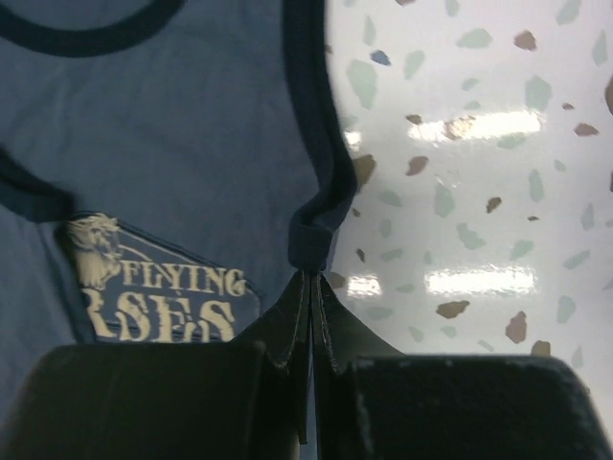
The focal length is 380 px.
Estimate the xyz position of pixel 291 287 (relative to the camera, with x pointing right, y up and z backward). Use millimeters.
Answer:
(-7, -17, -124)

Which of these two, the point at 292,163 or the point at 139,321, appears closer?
the point at 292,163

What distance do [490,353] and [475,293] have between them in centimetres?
4.1

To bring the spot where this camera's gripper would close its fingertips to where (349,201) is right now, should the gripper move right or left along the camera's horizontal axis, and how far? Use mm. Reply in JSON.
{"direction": "right", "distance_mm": 22}

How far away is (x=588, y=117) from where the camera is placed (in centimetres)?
19.4

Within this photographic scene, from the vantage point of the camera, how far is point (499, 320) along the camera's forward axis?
22.8 centimetres

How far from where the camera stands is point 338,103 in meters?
0.214

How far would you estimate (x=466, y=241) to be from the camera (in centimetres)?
22.0

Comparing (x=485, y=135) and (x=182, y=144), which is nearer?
(x=485, y=135)

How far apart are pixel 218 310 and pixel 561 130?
0.762ft

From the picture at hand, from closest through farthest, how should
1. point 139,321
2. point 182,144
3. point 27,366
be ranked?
point 182,144 < point 139,321 < point 27,366

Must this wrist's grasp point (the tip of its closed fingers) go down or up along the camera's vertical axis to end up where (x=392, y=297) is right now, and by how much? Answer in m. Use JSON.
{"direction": "down", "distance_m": 0.021}

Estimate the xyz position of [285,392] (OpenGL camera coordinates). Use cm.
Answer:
(-0.4, -1.9, -4.7)

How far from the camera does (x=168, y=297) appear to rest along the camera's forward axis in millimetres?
263

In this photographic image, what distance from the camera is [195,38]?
217mm

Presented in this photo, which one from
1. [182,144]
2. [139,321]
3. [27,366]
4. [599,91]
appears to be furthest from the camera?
[27,366]

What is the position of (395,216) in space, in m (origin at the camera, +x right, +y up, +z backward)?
(0.048, 0.012, -0.224)

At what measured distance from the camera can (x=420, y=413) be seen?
1.18 inches

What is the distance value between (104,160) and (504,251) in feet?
0.841

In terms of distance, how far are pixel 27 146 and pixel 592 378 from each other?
39.4 cm

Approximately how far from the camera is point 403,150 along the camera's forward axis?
0.703ft

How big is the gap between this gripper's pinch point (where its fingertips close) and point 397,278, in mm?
99

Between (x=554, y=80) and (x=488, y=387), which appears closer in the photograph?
(x=488, y=387)

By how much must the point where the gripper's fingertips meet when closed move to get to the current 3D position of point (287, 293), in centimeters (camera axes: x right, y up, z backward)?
(-0.7, 0.0, 3.3)

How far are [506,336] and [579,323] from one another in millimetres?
42

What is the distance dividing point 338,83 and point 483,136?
0.085m

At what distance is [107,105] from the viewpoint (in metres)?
0.237
